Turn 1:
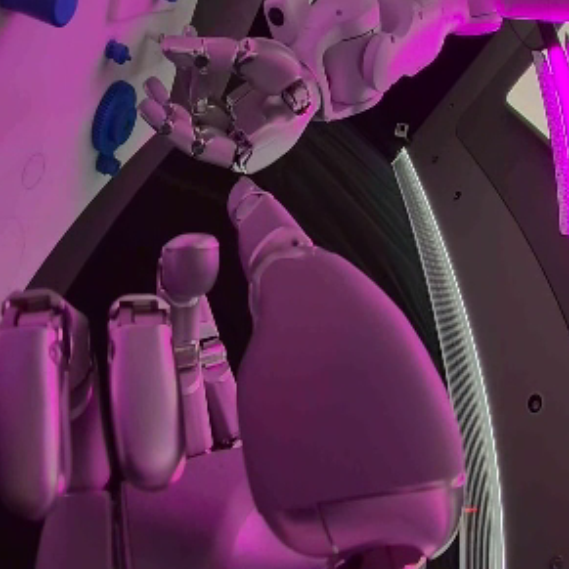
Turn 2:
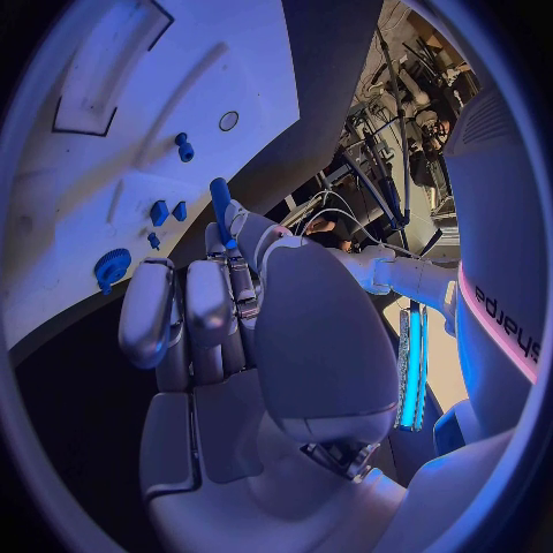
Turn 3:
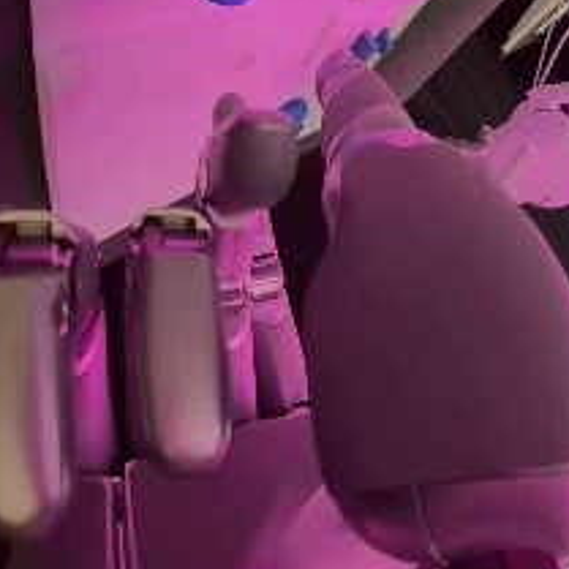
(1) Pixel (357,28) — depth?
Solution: 293 millimeters
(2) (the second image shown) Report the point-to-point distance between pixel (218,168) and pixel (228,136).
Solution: 50 millimeters
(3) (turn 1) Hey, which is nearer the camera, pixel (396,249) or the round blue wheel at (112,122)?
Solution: The round blue wheel at (112,122)
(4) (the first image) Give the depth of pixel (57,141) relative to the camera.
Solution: 143 millimeters
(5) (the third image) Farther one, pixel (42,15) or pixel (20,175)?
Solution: Pixel (20,175)
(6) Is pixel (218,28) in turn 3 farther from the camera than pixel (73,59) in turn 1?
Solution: Yes
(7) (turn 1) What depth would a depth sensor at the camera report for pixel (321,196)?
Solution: 1397 millimeters
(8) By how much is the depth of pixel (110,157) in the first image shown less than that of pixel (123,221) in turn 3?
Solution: 117 millimeters
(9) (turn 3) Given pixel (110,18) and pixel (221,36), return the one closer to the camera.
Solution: Pixel (110,18)
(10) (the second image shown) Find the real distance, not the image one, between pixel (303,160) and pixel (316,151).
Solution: 41 millimeters
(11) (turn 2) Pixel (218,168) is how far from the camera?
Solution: 191 millimeters
